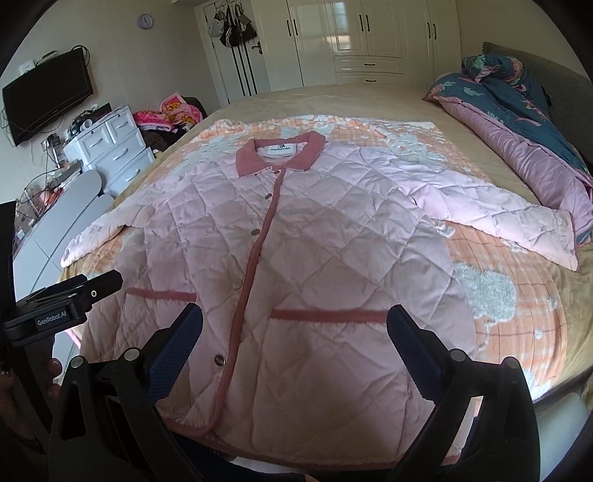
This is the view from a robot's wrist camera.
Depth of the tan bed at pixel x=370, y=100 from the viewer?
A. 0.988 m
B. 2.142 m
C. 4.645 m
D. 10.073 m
A.
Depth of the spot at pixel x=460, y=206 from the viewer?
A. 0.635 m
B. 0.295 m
B.
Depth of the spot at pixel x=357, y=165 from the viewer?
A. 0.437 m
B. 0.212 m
A.
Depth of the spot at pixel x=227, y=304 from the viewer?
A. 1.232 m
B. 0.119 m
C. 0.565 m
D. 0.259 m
D.
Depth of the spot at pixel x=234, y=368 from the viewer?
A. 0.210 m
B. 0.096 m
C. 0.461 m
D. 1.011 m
A.
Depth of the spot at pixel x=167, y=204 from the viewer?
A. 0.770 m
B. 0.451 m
B.
